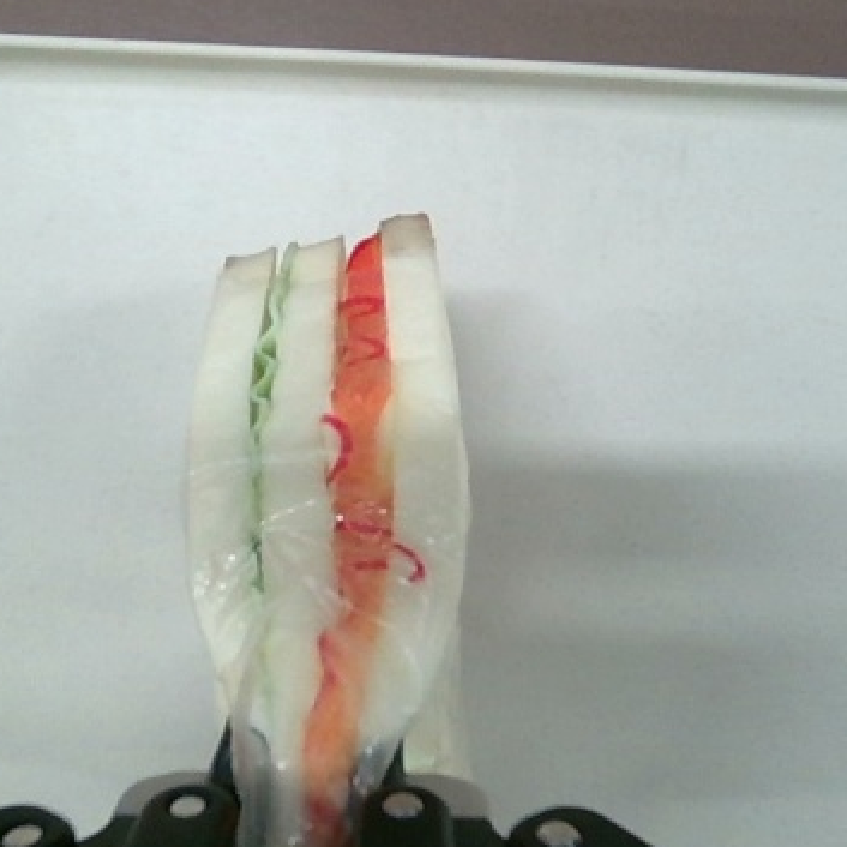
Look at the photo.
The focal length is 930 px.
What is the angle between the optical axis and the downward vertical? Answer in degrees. 8
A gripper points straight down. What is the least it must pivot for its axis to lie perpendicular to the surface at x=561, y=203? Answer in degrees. 0
